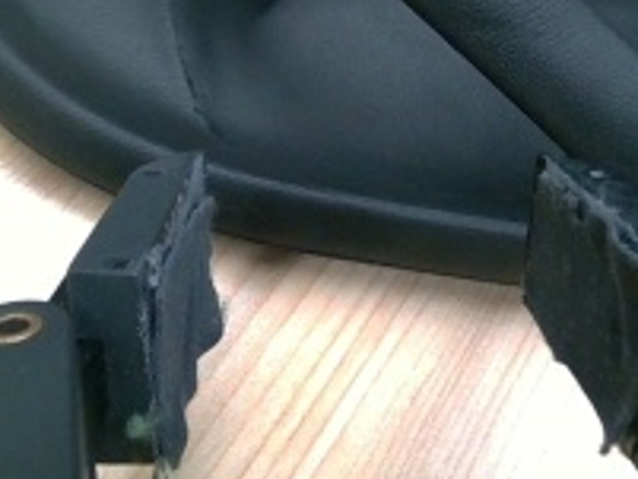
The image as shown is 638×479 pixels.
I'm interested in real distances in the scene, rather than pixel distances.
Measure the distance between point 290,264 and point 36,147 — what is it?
2.40 inches

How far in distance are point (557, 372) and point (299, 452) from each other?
6.7 cm

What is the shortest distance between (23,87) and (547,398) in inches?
5.35

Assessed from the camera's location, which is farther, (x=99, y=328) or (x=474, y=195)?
(x=474, y=195)

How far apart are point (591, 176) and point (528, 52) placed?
40 mm

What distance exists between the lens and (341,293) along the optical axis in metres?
0.160

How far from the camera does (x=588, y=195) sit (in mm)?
89

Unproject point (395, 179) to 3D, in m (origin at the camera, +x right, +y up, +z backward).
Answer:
(0.017, 0.013, -0.151)

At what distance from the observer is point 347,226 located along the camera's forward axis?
0.492ft

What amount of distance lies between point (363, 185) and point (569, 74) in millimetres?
48

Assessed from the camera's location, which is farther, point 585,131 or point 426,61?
point 426,61

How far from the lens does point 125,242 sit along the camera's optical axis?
77 millimetres

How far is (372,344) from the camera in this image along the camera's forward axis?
0.158 m

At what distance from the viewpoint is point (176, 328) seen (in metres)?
0.083

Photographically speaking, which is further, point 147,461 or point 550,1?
point 550,1

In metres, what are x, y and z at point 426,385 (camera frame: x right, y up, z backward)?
(0.024, -0.033, -0.158)

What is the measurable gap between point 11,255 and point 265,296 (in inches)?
2.12

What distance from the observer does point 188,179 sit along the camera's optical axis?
9.4cm

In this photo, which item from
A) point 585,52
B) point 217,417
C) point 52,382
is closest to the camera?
point 52,382

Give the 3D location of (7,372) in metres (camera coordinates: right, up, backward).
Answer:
(-0.029, -0.012, -0.063)

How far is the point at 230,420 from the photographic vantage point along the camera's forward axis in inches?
5.60

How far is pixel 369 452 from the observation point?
14.9cm

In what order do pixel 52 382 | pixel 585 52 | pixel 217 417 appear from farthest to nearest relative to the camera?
pixel 217 417
pixel 585 52
pixel 52 382
